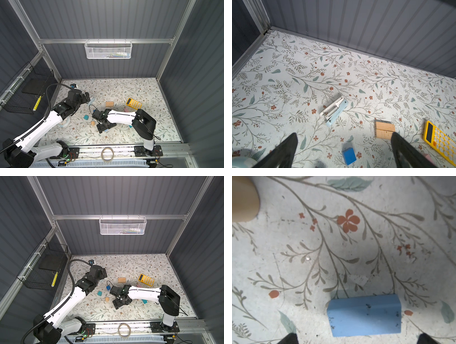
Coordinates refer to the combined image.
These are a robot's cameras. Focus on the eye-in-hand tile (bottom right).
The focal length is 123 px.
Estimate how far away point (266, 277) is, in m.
0.108
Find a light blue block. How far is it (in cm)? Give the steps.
Position in the image: (364, 315)
Endpoints: (328, 317), (401, 313)
Size in pixels = √((401 − 328)² + (317 − 313)²) = 73 px
True size ≈ 6.0 cm
Distance = focal length × true size / size in pixels = 123 × 6.0 / 73 = 10.1 cm
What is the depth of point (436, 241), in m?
0.092
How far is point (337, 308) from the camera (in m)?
0.101
